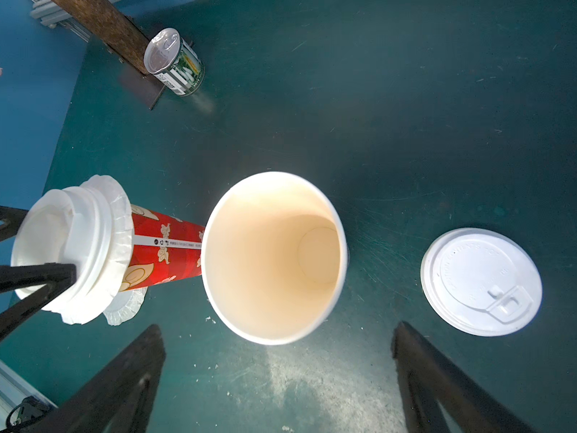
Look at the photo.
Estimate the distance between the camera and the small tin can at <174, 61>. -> Approx. 35.4 cm.
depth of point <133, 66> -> Approx. 41.7 cm.
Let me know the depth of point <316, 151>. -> Approx. 32.3 cm.
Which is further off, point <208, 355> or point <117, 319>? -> Point <117, 319>.
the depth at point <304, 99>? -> Approx. 34.0 cm.
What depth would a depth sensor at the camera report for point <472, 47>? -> Approx. 28.5 cm.
